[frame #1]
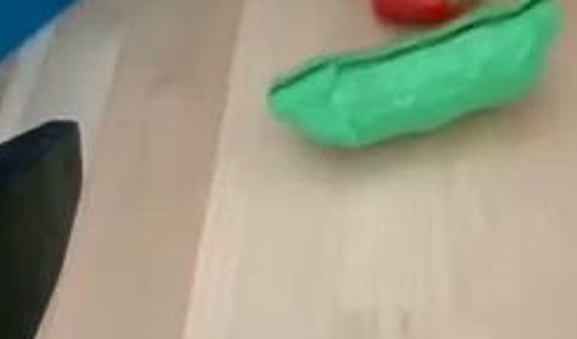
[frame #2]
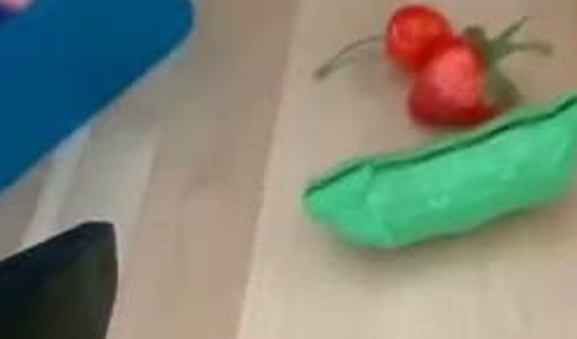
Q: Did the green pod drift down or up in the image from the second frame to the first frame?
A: Up.
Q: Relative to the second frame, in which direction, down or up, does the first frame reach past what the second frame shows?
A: Down.
